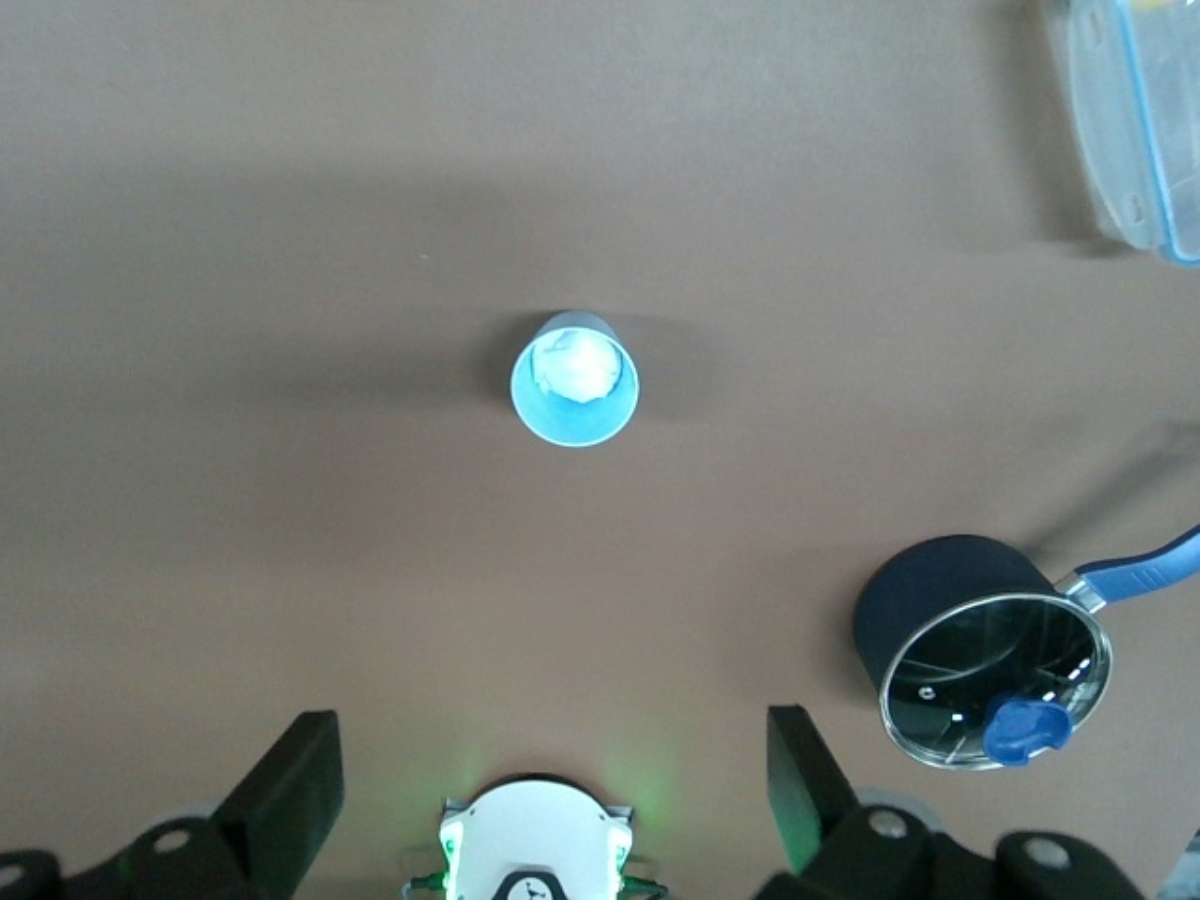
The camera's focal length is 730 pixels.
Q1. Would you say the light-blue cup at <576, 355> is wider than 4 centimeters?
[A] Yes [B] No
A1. A

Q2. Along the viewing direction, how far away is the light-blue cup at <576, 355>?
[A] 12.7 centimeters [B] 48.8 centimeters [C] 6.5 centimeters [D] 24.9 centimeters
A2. B

